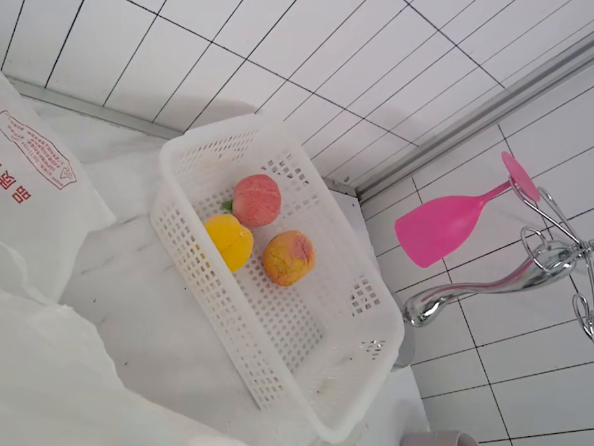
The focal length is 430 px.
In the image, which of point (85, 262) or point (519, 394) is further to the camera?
point (519, 394)

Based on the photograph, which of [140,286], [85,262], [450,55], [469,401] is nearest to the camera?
[85,262]

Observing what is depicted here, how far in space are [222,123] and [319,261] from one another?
0.24 metres

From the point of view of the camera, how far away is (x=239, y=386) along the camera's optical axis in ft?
1.67

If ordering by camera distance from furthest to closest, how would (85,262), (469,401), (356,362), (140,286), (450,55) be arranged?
1. (469,401)
2. (450,55)
3. (356,362)
4. (140,286)
5. (85,262)

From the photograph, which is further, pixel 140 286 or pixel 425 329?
pixel 425 329

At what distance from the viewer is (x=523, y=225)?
30.79 inches

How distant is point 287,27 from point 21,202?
1.216 ft

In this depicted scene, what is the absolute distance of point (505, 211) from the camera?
0.80 meters

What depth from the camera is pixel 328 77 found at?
0.66 m

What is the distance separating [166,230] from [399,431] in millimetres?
490

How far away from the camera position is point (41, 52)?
462 mm

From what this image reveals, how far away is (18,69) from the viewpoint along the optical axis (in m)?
0.47

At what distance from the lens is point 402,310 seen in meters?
0.76

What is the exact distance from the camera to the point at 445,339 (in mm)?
843

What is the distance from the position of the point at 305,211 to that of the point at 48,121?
360 mm

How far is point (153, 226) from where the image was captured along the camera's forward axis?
49.4 cm

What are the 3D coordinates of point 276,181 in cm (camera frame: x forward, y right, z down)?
(64.7, -3.4, -5.4)

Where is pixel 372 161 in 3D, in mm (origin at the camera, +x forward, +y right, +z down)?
(905, 136, -107)

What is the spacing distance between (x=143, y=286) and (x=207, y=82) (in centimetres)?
28.0

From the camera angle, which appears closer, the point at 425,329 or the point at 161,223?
the point at 161,223

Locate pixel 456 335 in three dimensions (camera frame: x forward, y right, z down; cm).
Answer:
(83.2, 26.8, 18.9)

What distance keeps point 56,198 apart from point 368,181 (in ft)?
2.25
